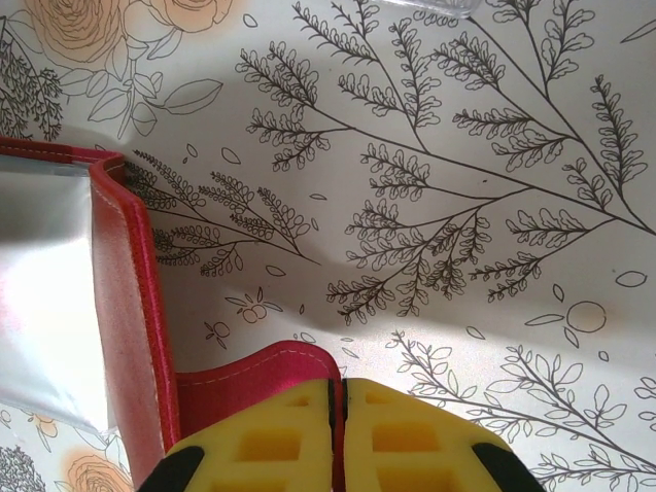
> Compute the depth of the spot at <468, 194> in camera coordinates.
10.3 cm.
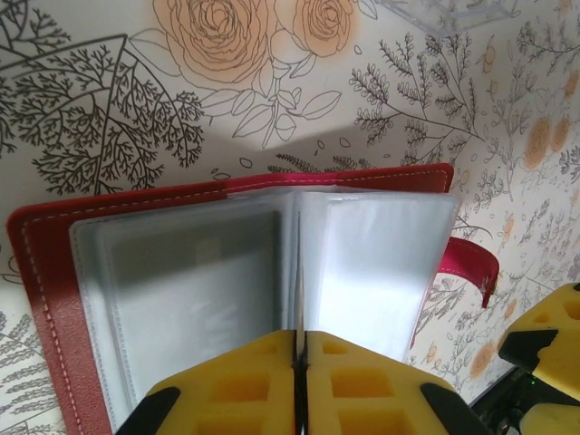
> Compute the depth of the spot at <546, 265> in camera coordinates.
36.2 cm.
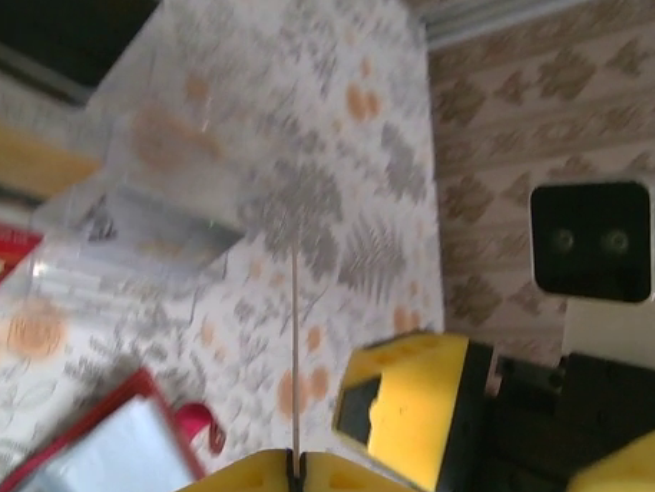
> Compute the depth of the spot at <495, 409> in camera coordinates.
21.4 cm.
